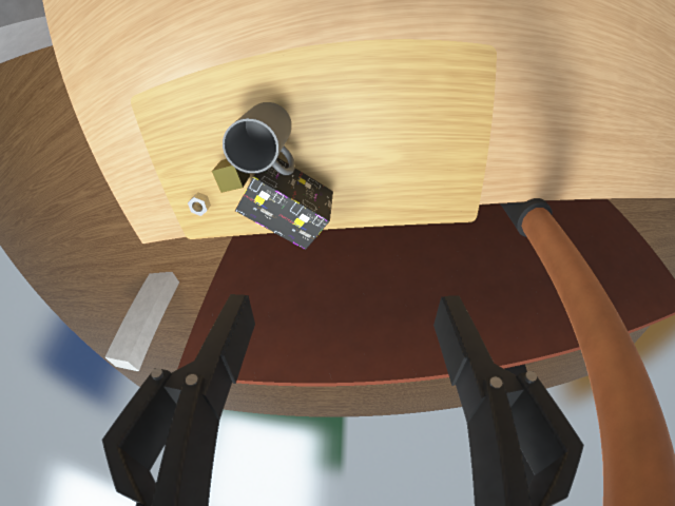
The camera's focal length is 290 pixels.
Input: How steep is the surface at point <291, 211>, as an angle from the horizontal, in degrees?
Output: around 0 deg
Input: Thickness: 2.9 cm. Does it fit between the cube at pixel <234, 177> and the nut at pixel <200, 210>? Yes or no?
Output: yes
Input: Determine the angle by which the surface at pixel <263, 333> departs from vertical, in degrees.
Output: around 0 deg
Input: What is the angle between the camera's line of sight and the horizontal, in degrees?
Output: around 48 deg
